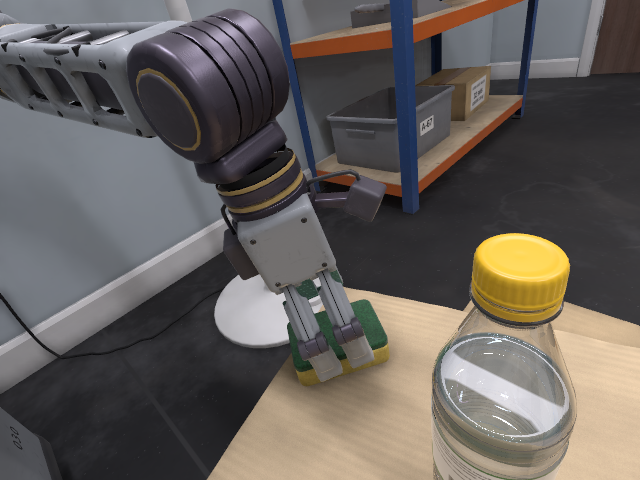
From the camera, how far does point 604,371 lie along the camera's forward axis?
303 mm

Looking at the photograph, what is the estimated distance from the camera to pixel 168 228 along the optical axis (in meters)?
1.004

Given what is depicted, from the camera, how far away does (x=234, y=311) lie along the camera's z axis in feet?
2.798

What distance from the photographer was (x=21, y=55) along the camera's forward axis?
26.8 cm

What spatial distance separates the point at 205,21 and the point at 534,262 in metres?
0.207

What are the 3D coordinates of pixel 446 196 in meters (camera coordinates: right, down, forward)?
(0.427, -0.147, 1.167)

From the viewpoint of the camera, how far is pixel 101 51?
210 mm

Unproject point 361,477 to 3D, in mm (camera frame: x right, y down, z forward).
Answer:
(32, 185, 269)

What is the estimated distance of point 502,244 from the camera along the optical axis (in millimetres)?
134

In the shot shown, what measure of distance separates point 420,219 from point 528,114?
1044 millimetres

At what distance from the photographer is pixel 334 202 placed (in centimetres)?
25.8

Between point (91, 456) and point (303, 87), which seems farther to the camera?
point (303, 87)

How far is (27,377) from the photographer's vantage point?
0.832 metres

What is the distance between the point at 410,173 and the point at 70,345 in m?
1.031

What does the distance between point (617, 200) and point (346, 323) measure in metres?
1.093

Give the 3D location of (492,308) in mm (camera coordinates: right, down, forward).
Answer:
(65, 26, 129)

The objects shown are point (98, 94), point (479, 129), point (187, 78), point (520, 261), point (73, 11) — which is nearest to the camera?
point (520, 261)

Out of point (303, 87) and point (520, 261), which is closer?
point (520, 261)

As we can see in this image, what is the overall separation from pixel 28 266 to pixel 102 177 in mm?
258

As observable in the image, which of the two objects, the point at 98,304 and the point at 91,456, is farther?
the point at 98,304

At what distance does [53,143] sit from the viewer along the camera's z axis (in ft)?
2.505

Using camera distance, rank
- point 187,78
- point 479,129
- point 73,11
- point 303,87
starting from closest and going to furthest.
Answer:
1. point 187,78
2. point 73,11
3. point 303,87
4. point 479,129

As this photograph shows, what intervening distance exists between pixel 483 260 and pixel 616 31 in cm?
251.7
